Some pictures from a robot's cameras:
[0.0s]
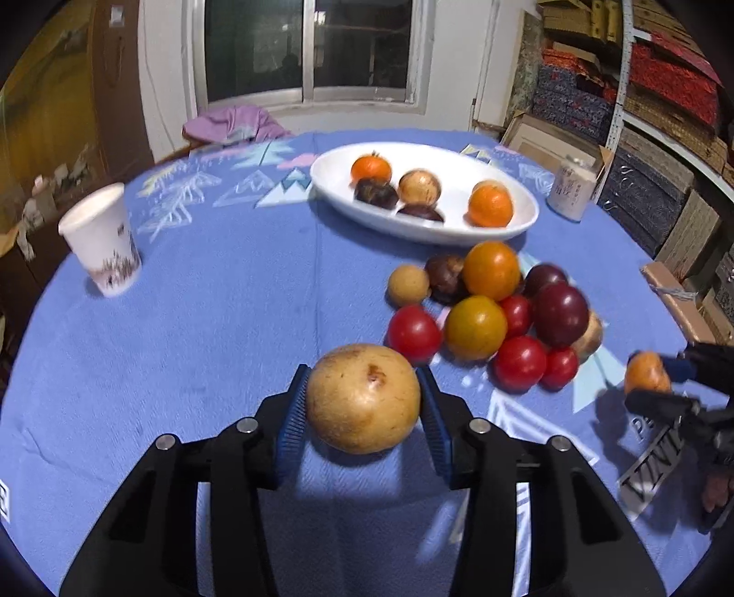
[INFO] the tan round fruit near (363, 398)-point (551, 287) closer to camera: the tan round fruit near (363, 398)
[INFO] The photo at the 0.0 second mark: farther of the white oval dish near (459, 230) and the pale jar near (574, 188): the pale jar
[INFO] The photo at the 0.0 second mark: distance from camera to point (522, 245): 25.9 cm
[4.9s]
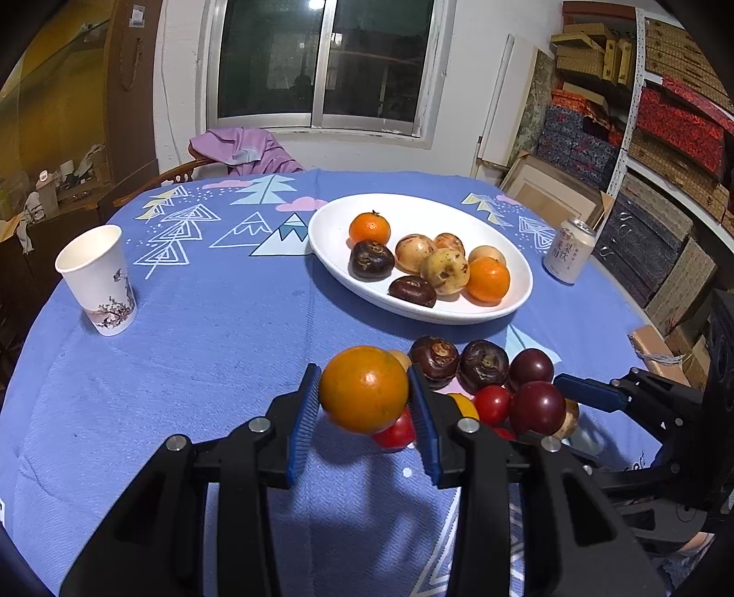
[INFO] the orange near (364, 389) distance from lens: 10.1 cm
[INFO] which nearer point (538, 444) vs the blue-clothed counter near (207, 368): point (538, 444)
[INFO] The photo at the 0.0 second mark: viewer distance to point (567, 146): 90.1 cm
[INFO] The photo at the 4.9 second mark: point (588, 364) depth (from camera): 22.9 cm
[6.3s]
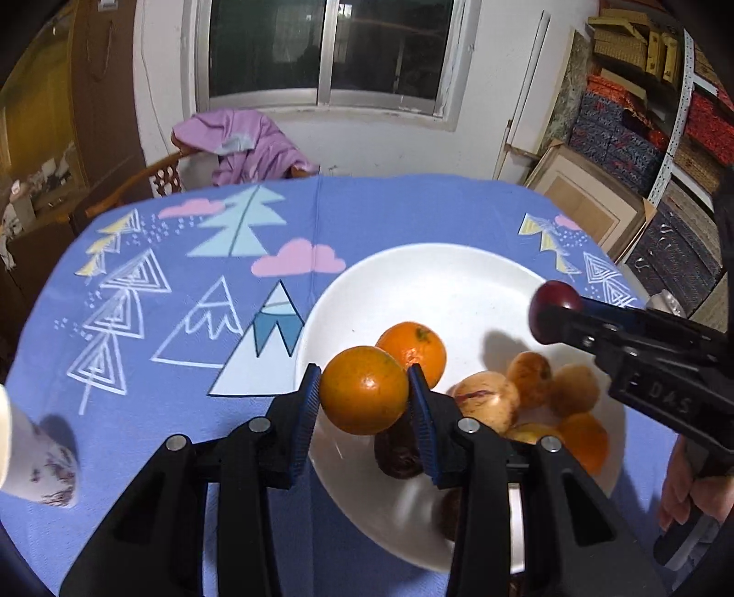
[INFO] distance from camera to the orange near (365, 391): 10.0 cm
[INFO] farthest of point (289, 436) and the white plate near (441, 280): the white plate near (441, 280)
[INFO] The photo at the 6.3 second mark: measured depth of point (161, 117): 73.7 cm
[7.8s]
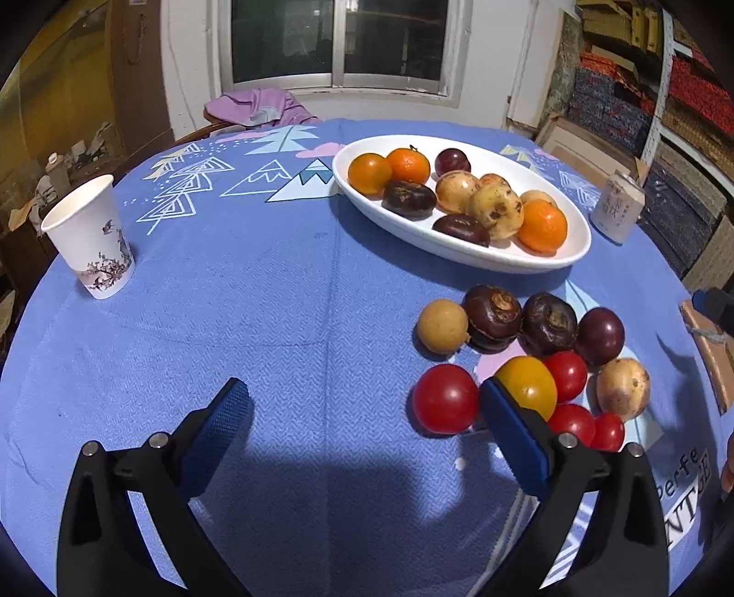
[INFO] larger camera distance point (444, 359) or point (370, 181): point (370, 181)
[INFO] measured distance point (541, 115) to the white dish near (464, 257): 162.5 cm
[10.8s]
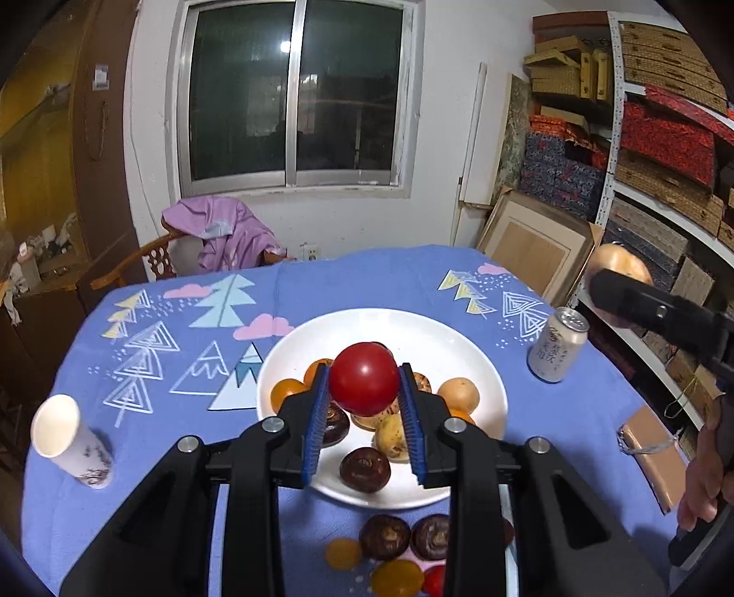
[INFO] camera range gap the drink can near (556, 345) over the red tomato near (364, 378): 18.6 cm
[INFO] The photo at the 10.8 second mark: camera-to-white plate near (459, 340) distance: 34.0 cm
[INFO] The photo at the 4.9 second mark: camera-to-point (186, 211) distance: 36.4 cm
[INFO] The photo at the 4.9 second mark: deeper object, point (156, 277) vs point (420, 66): point (420, 66)
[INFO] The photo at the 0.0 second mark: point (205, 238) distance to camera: 24.3 cm
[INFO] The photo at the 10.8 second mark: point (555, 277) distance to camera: 101.9 cm
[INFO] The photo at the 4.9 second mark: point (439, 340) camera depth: 20.8 cm
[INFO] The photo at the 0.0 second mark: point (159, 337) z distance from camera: 16.0 cm
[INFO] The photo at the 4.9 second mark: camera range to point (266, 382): 18.5 cm
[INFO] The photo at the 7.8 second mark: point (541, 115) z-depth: 105.6 cm
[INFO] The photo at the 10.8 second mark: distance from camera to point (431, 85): 103.1 cm
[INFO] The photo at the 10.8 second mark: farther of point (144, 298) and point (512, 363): point (144, 298)
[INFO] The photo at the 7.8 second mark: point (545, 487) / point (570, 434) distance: 2.1 cm
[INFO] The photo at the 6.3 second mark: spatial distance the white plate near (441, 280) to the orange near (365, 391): 16.2 cm
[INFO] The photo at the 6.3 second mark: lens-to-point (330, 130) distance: 100.3 cm
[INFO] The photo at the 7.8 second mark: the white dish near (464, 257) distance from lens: 16.5 cm
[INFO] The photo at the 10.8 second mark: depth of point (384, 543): 15.2 cm
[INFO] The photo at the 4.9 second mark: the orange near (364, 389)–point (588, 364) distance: 27.9 cm
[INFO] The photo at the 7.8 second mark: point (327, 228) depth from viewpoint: 21.9 cm
